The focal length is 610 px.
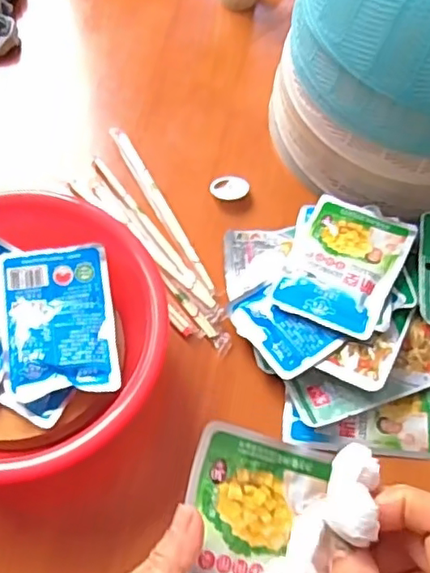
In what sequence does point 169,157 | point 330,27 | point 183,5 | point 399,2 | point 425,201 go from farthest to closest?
point 183,5, point 169,157, point 425,201, point 330,27, point 399,2

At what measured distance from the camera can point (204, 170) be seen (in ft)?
2.009

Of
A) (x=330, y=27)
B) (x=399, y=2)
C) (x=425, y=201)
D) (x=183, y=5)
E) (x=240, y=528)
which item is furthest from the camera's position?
(x=183, y=5)

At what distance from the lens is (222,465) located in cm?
32.0

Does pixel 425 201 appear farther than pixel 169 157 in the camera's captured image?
No

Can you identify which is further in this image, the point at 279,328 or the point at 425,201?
the point at 425,201

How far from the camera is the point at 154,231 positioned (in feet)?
1.852

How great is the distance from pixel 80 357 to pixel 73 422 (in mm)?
50

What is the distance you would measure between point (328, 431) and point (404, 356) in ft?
0.292

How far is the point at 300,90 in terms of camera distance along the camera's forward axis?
0.543 m

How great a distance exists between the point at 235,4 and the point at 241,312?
0.392 meters

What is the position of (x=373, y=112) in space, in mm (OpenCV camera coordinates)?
(124, -137, 495)

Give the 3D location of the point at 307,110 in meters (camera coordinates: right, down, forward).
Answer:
(0.080, -0.154, 0.545)

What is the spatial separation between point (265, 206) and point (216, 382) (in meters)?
0.182

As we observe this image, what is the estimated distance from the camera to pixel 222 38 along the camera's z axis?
0.689 meters

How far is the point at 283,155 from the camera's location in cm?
61.4

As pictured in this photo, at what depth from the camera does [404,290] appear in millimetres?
521

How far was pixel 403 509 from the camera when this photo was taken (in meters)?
0.256

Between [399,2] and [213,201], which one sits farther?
[213,201]

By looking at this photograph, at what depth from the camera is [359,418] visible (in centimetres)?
49.4

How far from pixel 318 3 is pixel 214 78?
19.8 cm

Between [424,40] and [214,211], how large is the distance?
231 mm

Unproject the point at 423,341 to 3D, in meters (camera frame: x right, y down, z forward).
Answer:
(0.172, 0.046, 0.513)
